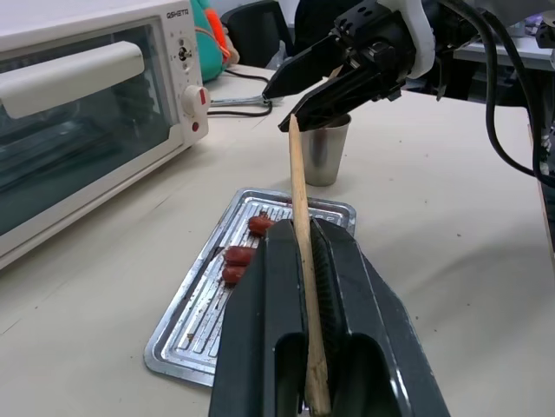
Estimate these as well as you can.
<question>Where in the image do you see the cup, and how far from the camera (in millimetres)?</question>
<answer>(327, 152), 396 mm</answer>
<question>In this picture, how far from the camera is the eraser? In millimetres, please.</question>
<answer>no eraser visible</answer>
<question>Range to the spot at (176, 260)? In millimetres, please.</question>
<answer>326 mm</answer>
